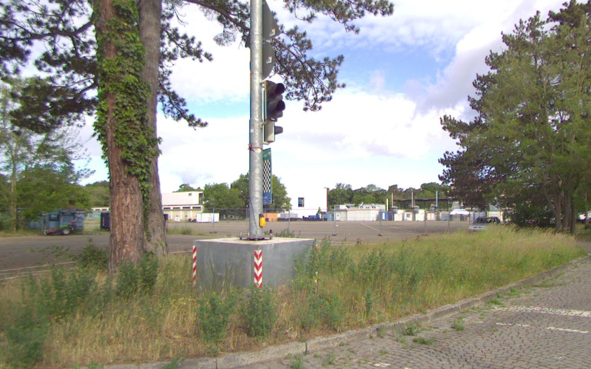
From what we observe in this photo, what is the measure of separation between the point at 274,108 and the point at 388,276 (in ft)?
10.5

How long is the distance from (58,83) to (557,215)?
31997mm

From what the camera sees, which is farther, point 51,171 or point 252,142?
point 51,171

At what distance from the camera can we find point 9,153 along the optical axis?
28530mm

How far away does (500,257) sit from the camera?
38.8 feet

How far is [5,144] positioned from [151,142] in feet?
77.7

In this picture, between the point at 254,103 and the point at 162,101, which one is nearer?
the point at 254,103

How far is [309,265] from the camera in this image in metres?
7.12

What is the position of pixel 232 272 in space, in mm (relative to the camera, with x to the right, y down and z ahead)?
(-888, 1211, 6462)

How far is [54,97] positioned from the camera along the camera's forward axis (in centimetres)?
1261

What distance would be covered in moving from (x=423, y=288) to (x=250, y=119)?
155 inches

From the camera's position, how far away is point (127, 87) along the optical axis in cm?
866

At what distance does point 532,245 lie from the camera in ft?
47.0

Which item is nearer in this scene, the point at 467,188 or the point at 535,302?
the point at 535,302

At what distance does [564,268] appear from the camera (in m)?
13.2

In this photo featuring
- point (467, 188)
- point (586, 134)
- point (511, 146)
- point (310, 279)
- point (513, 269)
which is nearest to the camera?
point (310, 279)

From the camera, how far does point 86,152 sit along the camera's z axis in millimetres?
31190

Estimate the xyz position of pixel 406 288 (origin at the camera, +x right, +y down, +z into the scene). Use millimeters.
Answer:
(1836, 1663, 7469)

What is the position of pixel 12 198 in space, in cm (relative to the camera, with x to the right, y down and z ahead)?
(-1717, 84, 2795)

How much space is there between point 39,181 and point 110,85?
25.1m

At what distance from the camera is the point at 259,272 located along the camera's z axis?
6.36 metres

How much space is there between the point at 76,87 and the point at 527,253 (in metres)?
13.6

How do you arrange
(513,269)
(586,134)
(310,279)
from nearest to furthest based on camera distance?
(310,279) → (513,269) → (586,134)
